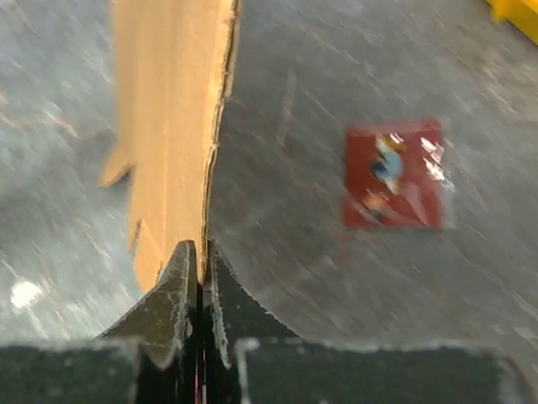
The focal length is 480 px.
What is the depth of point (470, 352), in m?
0.034
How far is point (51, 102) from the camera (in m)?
0.484
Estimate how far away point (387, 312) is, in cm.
28.3
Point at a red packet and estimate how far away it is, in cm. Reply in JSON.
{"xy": [395, 176], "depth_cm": 30.2}
